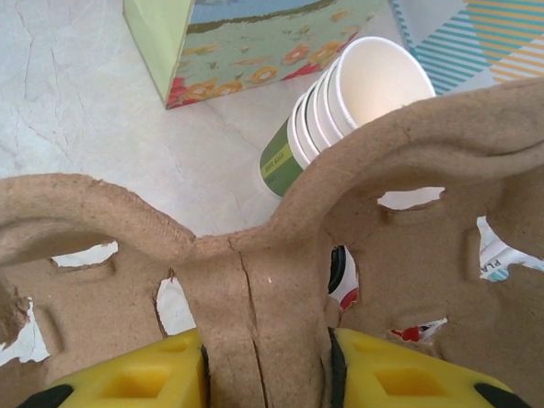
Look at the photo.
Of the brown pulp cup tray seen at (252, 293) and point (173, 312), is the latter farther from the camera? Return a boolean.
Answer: True
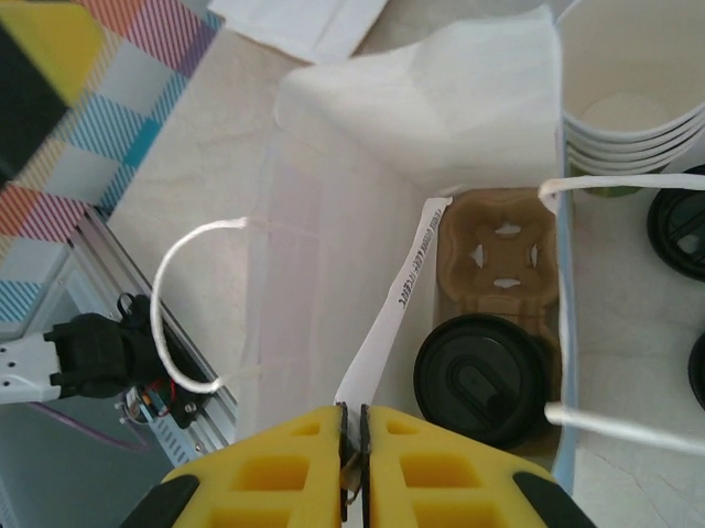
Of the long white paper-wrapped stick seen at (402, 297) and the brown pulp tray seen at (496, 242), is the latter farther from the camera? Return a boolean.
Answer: True
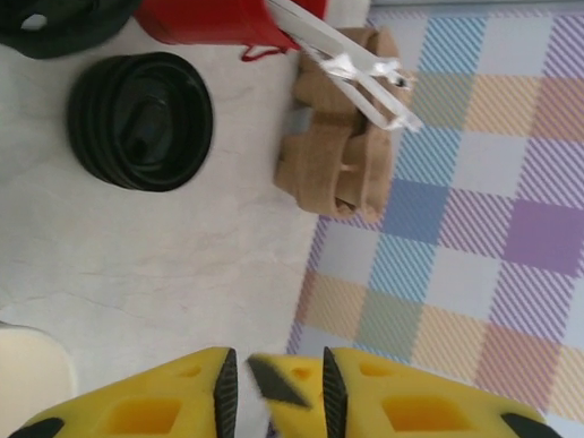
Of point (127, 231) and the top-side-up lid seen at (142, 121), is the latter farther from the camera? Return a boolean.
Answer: False
